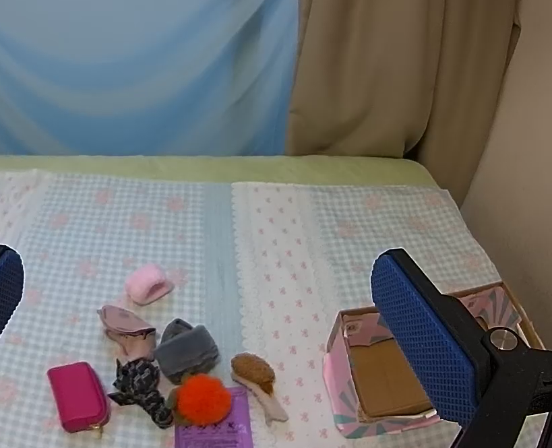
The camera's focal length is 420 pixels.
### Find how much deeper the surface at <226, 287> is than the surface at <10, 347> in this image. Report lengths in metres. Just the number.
0.201

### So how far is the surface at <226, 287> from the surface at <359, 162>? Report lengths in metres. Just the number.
0.582

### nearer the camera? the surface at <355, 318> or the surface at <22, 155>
surface at <355, 318>

